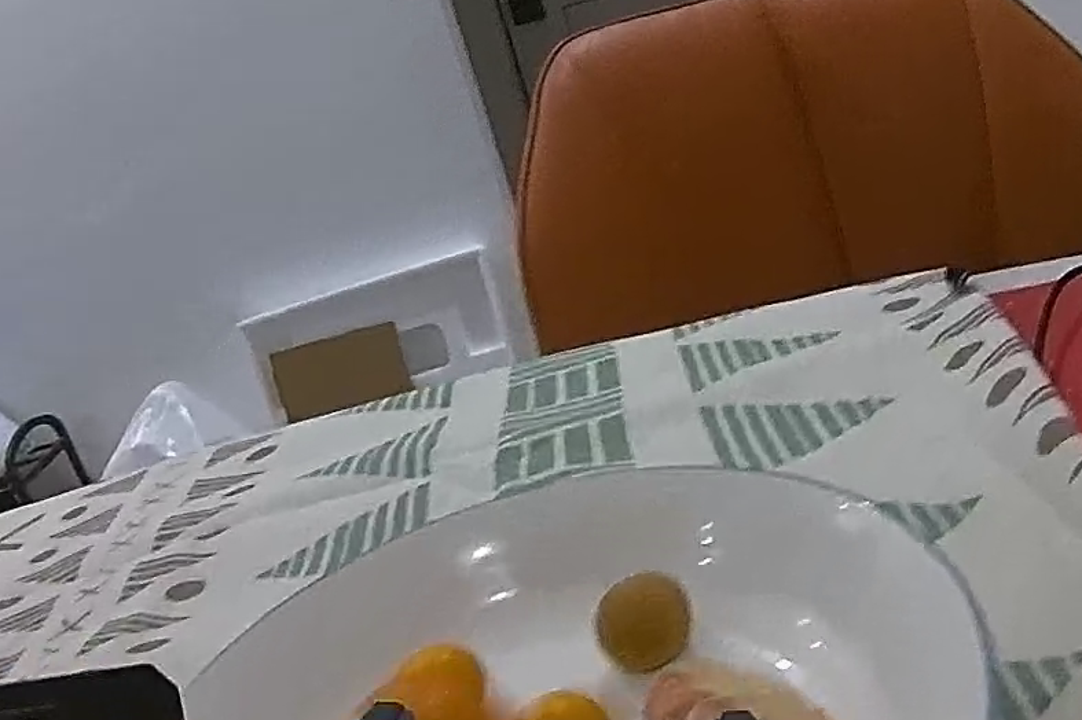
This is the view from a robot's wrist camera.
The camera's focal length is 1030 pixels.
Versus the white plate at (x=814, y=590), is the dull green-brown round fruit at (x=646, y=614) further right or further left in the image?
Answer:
left
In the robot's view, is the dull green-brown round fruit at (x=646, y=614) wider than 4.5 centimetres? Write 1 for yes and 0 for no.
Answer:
0
